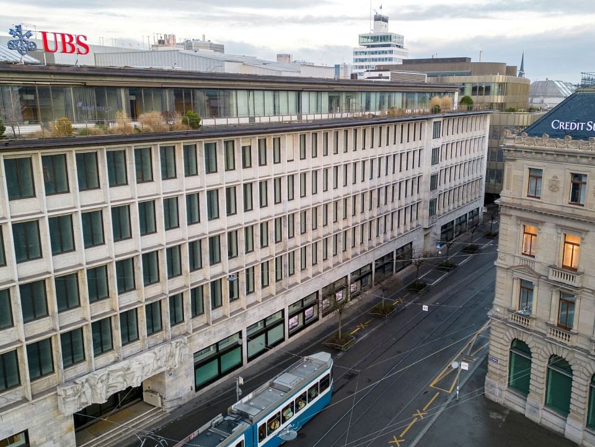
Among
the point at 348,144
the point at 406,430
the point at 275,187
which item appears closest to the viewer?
the point at 406,430

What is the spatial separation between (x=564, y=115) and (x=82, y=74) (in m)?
34.2

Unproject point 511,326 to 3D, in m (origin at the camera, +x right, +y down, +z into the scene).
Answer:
(16.91, 8.18, 42.30)

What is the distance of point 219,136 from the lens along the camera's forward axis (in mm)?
43595

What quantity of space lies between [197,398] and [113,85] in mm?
25573

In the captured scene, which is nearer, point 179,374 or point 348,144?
point 179,374

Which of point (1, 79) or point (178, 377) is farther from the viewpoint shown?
point (178, 377)

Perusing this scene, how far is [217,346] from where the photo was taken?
4781cm

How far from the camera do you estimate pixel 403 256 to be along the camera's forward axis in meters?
76.3

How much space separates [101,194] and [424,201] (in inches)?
2044

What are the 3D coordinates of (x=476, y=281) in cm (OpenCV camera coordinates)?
(2387, 774, 7158)

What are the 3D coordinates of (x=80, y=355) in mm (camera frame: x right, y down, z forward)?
(-14708, 8975, 38219)

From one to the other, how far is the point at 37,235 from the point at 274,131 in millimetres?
21246

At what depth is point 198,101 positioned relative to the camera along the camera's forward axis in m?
45.3

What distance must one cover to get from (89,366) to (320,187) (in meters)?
27.8

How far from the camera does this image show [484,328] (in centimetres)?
5784

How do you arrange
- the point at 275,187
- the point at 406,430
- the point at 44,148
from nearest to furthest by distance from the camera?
the point at 44,148, the point at 406,430, the point at 275,187

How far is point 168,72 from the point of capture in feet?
145

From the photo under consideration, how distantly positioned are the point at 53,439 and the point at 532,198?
1473 inches

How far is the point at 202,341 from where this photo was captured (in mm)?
45640

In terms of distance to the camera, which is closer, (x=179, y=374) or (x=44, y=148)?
(x=44, y=148)

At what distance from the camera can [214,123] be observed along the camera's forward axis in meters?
46.2

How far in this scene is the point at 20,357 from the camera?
35.0 meters
